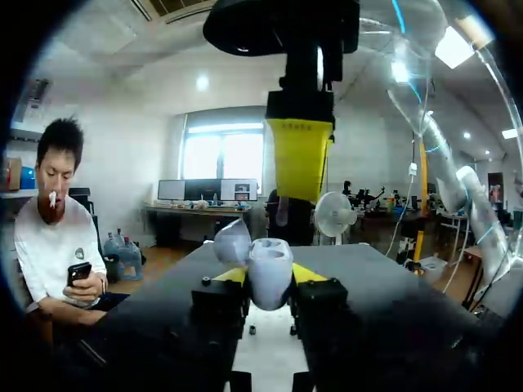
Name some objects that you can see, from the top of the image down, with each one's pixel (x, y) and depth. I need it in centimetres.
1. computer monitor: [206, 189]; 250.1 cm
2. computer monitor: [170, 189]; 250.4 cm
3. computer monitor: [232, 189]; 249.8 cm
4. white electric fan: [333, 213]; 112.2 cm
5. black office chair: [298, 231]; 177.6 cm
6. large water bottle: [130, 255]; 129.2 cm

